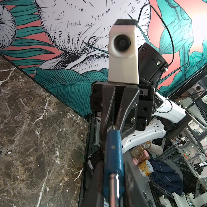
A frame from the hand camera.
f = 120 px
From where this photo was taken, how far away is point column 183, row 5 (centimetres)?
50.2 centimetres
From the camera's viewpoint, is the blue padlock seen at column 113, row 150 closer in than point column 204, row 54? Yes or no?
yes
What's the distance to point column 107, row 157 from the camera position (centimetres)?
8.2 centimetres
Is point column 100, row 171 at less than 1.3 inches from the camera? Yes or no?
no
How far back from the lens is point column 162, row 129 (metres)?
0.412 metres
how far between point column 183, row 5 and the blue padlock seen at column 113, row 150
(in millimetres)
712 millimetres
